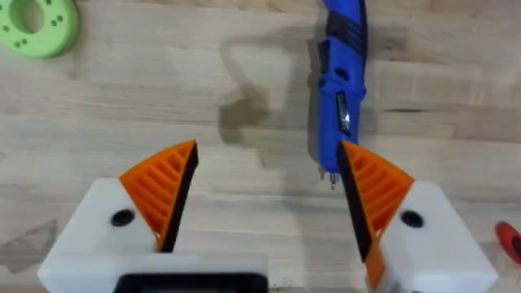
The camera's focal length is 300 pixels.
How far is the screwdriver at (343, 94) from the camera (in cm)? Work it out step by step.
True size ~ 5.1 cm
Opposite edges: (319, 94), (364, 94)
Size in pixels = 364 - 319 = 45 px
Depth = focal length * true size / size in pixels = 300 * 5.1 / 45 = 34.0 cm
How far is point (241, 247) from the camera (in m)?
0.411
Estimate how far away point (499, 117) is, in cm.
38.6
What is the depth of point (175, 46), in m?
0.354
